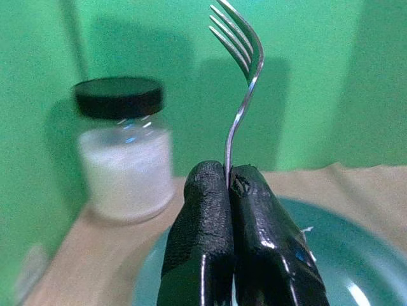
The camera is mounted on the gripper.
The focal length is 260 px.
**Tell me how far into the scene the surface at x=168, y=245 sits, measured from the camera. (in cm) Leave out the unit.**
6.5

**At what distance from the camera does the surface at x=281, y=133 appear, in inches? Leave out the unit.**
15.4

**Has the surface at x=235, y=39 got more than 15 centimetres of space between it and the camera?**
no

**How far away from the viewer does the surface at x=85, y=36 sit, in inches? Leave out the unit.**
12.2

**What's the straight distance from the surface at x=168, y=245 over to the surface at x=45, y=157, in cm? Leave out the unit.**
27.0

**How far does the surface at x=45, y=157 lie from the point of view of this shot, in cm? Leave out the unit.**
27.9

